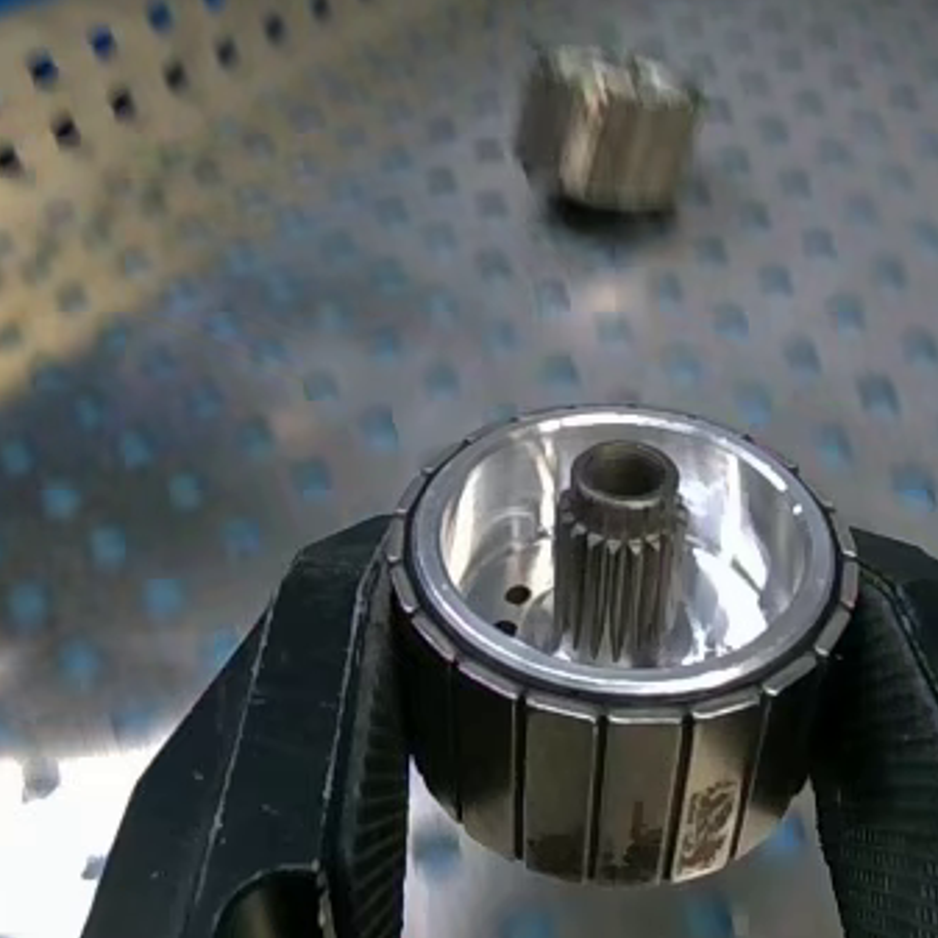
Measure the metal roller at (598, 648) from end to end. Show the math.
Actual size ≈ 3.8 cm
Endpoints: (536, 870), (664, 414)
Size in the image = sqrt((664 - 536)^2 + (870 - 414)^2) = 474 px
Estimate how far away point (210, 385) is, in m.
0.21
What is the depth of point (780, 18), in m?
0.29
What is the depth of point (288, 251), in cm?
23.2
